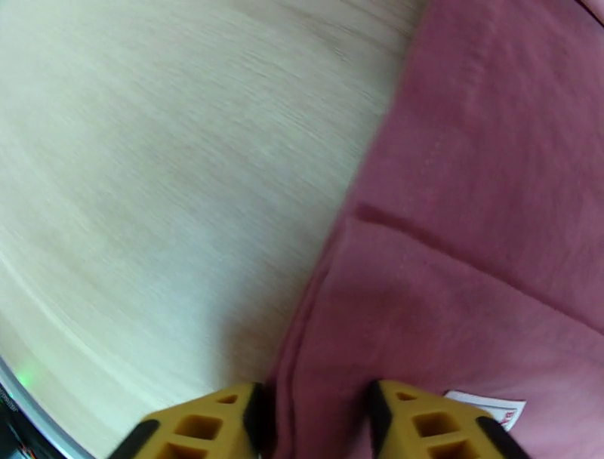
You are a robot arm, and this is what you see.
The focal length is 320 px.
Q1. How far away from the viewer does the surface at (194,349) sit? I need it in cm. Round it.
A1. about 9cm

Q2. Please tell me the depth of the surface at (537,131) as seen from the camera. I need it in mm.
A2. about 67mm

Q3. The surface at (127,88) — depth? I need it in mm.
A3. about 74mm

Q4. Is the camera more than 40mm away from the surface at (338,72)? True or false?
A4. true

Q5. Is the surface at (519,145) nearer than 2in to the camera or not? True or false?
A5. false

